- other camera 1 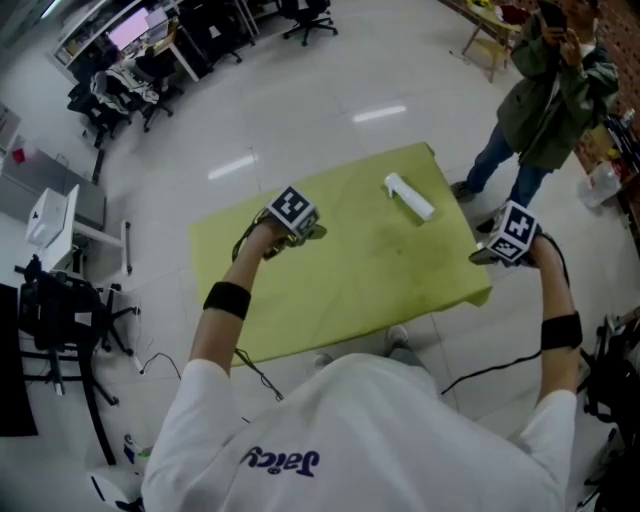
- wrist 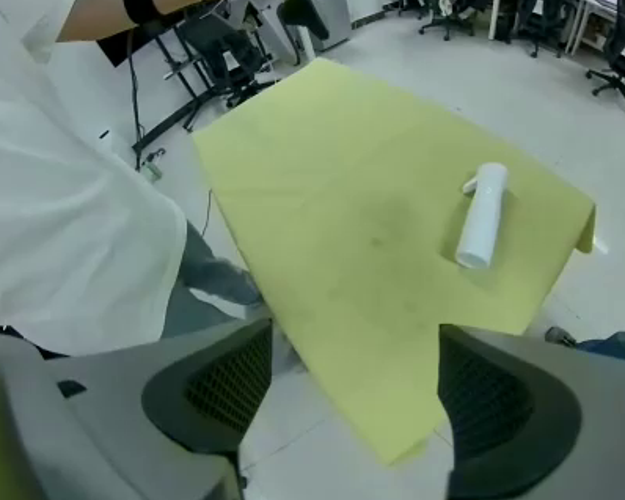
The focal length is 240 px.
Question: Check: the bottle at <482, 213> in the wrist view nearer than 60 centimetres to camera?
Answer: Yes

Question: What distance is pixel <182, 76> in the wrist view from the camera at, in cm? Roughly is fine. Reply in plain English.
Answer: Approximately 194 centimetres.

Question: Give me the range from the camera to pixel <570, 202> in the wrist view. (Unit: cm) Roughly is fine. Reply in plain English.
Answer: Maybe 28 centimetres.

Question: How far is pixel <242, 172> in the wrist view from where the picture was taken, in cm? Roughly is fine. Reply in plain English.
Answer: Around 58 centimetres.

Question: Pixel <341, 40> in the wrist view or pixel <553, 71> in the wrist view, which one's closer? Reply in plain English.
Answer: That would be pixel <553, 71> in the wrist view.

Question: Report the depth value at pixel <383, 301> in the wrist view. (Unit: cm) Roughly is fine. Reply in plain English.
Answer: The depth is 36 centimetres.

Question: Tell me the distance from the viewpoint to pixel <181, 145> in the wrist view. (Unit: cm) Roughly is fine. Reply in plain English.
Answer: Around 214 centimetres.

